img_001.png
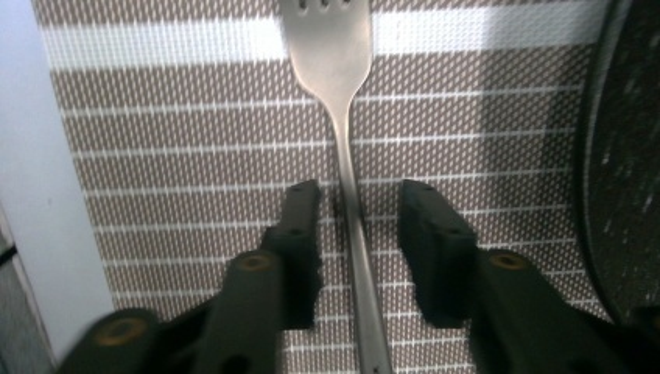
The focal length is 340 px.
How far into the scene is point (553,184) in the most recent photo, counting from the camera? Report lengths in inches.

4.4

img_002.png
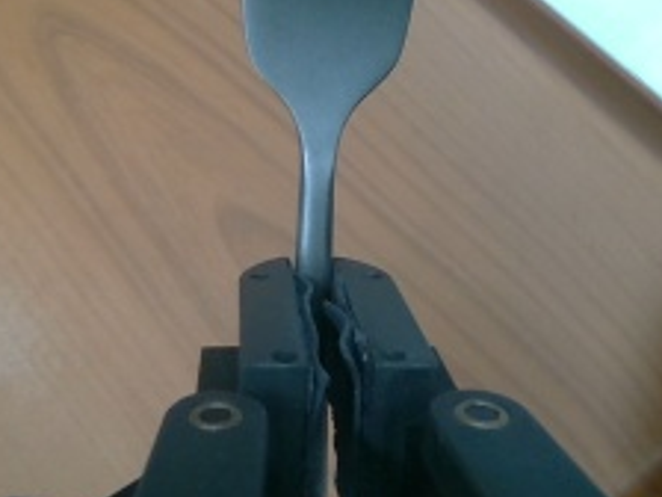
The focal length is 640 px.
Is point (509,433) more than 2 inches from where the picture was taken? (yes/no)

yes

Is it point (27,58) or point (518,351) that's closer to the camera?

point (518,351)

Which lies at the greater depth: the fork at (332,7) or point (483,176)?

point (483,176)

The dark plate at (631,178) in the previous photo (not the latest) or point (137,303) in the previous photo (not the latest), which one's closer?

dark plate at (631,178) in the previous photo (not the latest)

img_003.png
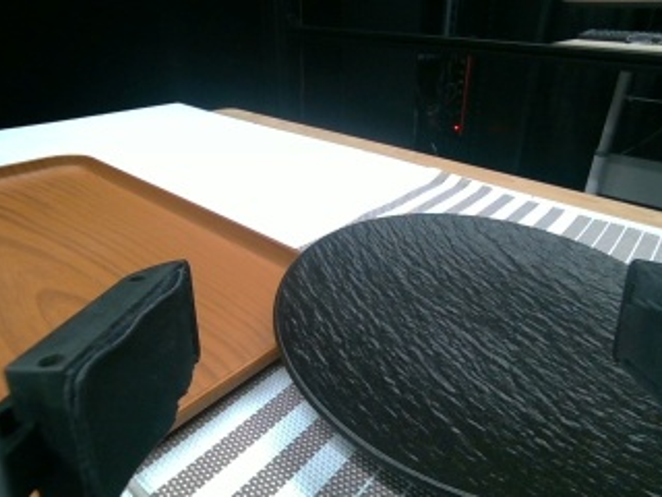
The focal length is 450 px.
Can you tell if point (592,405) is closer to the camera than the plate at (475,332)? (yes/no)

yes

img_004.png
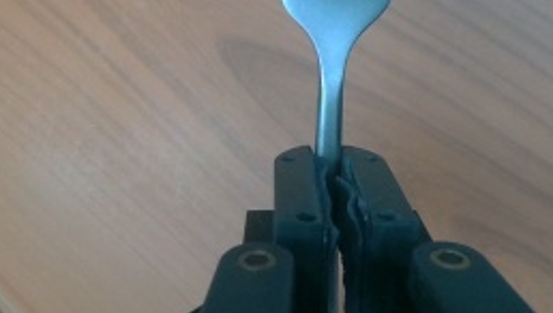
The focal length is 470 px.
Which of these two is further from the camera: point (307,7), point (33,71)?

point (33,71)

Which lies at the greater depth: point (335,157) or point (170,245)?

point (170,245)

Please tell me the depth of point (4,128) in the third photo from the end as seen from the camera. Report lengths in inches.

8.9

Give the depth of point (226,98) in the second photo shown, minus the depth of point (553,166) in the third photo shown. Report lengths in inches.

-54.9

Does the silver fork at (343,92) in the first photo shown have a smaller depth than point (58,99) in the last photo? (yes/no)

yes

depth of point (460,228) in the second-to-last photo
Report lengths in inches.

11.6

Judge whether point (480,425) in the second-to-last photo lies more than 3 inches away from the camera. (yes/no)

yes

